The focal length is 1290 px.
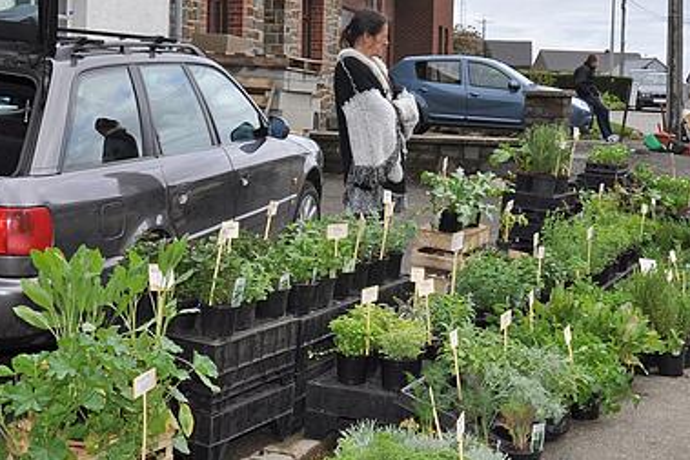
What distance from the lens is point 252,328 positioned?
233 inches

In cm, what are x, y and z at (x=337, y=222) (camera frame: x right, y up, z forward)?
(-4, 4, 702)

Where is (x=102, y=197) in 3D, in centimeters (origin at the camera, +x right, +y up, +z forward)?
(-116, 16, 611)

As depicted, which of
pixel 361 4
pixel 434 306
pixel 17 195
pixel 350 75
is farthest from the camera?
pixel 361 4

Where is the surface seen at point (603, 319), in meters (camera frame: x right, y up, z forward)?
(1.47, -0.51, 7.42)

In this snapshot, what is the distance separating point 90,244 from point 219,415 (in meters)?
1.05

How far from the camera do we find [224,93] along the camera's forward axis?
791 cm

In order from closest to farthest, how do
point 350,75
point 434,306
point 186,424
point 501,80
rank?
1. point 186,424
2. point 434,306
3. point 350,75
4. point 501,80

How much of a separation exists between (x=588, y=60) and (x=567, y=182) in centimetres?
1346

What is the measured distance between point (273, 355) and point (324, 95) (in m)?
16.7

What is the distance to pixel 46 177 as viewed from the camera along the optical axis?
5.81 meters

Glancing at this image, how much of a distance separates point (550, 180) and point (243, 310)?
19.9 ft

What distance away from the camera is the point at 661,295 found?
8.05 meters

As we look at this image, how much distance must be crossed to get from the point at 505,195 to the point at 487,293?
426 cm

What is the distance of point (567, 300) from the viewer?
7.40 meters

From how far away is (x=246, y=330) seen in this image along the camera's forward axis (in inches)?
232

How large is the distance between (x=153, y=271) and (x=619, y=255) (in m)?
5.94

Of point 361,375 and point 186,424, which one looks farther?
point 361,375

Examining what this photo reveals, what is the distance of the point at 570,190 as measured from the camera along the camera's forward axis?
12.1m

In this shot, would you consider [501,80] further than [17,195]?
Yes

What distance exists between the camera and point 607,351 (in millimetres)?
7089

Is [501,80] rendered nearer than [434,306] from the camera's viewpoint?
No

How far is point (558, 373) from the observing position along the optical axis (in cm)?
622
